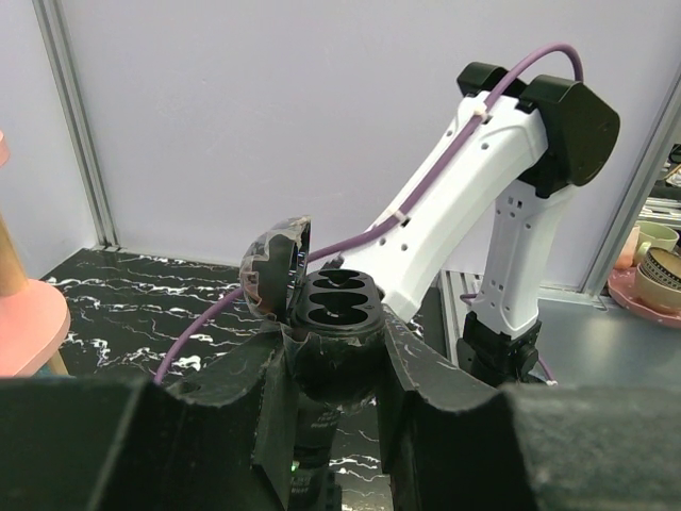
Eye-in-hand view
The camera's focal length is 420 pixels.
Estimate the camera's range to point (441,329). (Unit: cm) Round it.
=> Approximately 72 centimeters.
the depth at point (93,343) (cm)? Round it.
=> Roughly 63 centimeters from the viewpoint.
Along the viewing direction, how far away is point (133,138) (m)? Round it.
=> 0.80 meters.
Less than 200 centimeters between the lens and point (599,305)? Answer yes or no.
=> yes
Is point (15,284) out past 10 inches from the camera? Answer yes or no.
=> yes
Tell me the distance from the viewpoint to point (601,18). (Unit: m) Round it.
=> About 0.61 meters from the camera.
